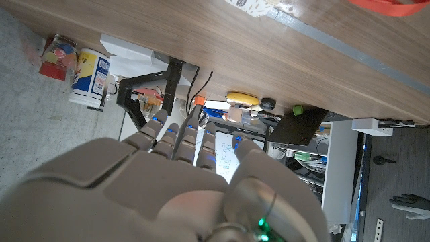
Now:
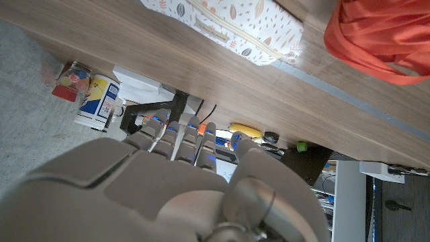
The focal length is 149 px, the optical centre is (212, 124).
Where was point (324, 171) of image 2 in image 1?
[318, 135]
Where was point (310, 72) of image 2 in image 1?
[307, 22]
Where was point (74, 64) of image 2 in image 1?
[56, 38]
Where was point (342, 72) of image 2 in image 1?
[341, 18]
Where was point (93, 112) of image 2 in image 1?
[86, 89]
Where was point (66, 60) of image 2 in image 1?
[46, 33]
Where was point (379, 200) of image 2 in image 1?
[368, 156]
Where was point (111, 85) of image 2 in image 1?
[100, 59]
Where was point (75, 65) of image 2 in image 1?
[58, 39]
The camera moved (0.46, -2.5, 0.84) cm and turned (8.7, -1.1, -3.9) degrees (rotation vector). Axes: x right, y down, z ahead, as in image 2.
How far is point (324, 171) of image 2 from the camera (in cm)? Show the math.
Same point in image 1: (318, 135)
Lens distortion: small
Corrected for the turn = (318, 135) rotated by (-8.7, 1.1, 3.9) degrees = (324, 166)
Disparity in y = 166 − 171 = -5 px, too small to triangulate
Estimated depth ≈ 178.9 cm
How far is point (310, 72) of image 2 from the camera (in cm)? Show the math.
Same point in image 1: (307, 22)
Lens distortion: small, but non-square pixels can throw off triangulation
Estimated depth ≈ 25.8 cm
